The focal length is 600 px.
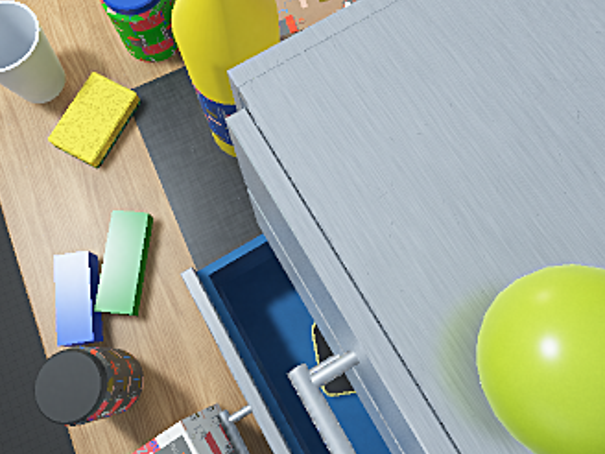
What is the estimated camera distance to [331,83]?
28.1cm

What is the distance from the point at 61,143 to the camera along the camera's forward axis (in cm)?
66.5

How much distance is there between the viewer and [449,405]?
9.92 inches

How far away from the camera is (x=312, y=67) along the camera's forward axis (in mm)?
283

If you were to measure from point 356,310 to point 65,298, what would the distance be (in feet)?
1.459

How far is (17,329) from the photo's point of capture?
50.48 inches

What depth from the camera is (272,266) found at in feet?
2.129

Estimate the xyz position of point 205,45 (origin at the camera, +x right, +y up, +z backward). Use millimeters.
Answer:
(-75, 142, -449)

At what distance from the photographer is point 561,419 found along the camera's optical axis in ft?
0.648

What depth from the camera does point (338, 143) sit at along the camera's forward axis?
27.5cm

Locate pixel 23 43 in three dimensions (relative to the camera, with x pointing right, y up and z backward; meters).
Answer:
(-0.334, 0.219, -0.676)
